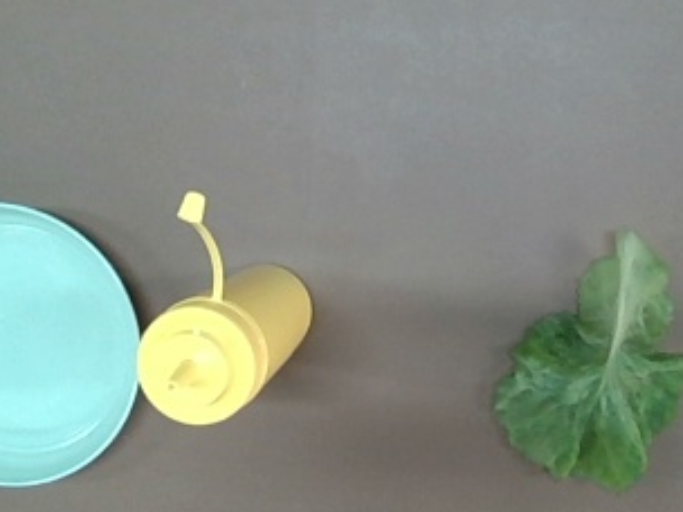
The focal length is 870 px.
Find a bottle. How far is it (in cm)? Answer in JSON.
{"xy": [225, 349], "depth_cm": 42.9}
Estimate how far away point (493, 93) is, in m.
0.560
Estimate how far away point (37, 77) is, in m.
0.587
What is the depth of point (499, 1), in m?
0.552
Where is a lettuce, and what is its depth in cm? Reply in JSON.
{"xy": [598, 385], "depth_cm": 56.3}
